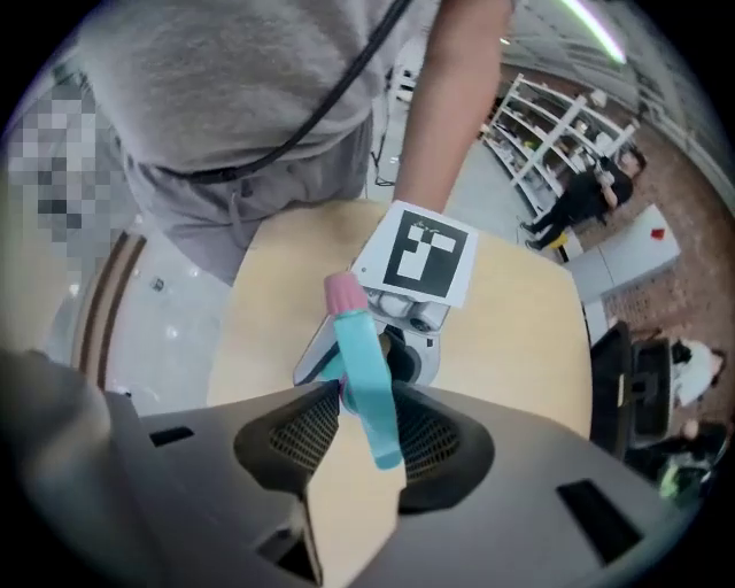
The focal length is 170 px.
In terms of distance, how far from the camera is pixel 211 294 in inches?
44.59

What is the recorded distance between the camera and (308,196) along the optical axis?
0.306 meters

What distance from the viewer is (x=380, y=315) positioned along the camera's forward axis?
0.149 m

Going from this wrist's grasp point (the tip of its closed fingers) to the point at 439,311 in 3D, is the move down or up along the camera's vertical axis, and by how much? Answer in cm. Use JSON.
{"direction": "up", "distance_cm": 4.3}

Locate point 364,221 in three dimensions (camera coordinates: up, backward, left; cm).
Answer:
(16.5, -35.0, 0.4)

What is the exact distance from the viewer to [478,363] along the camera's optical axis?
277mm

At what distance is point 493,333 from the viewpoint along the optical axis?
11.81 inches

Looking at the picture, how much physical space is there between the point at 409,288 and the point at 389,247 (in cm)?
3.4

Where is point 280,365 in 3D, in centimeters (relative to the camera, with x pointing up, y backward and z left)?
(-10.5, -24.8, 13.5)

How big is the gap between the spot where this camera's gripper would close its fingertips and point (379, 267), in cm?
7.9

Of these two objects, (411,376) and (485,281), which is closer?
(411,376)

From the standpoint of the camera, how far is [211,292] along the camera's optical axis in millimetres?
1137

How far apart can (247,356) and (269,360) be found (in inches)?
1.57

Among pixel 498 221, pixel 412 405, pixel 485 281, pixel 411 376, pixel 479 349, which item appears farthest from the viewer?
pixel 498 221

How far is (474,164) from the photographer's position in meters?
2.133

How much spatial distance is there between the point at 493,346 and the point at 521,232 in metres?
2.455

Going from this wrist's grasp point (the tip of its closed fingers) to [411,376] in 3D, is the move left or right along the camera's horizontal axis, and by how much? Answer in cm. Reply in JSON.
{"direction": "right", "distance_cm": 5.1}

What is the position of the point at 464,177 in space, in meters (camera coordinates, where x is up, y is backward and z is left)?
(1.667, -1.913, -1.339)

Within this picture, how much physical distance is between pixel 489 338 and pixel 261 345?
415 millimetres

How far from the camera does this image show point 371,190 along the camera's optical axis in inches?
58.80

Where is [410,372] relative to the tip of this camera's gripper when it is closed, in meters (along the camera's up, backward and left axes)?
(-0.021, -0.058, -0.051)

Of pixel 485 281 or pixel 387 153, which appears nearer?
pixel 485 281

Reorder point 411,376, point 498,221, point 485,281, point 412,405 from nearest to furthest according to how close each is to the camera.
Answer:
point 412,405 → point 411,376 → point 485,281 → point 498,221

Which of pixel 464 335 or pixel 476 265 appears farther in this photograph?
pixel 476 265

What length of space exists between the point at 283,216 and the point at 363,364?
370mm

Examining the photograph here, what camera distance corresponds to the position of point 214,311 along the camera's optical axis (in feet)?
3.613

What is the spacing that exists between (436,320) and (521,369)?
34.1 centimetres
